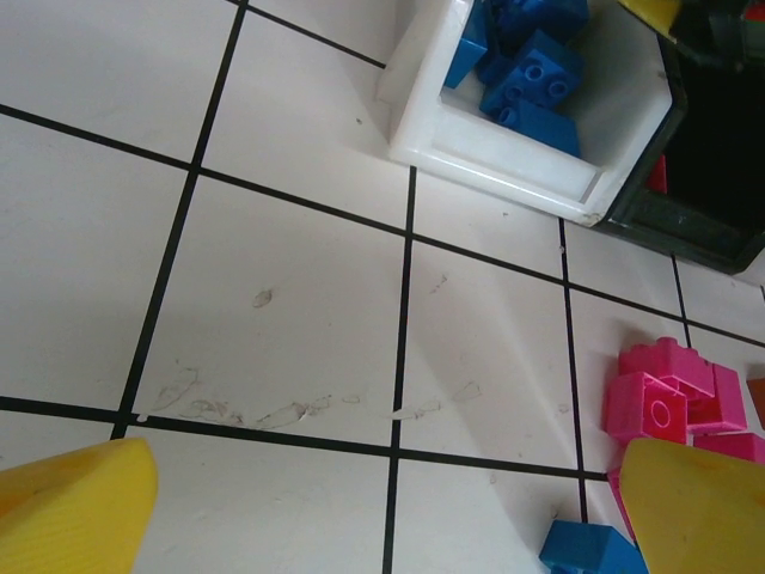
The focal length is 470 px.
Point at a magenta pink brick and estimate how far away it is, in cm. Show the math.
Pixel: (641, 407)
Opposite edges: (604, 408), (686, 408)
Apparent size = 686 - 604 = 82 px
Physical size ≈ 4.0 cm
Distance = focal length · physical size / apparent size = 470 · 4.0 / 82 = 22.9 cm
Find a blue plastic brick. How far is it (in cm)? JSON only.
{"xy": [591, 549], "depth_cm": 18.6}
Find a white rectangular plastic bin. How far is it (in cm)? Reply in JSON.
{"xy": [442, 136], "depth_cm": 20.6}
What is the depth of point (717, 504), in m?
0.07
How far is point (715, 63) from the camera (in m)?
0.17
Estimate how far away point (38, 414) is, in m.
0.14
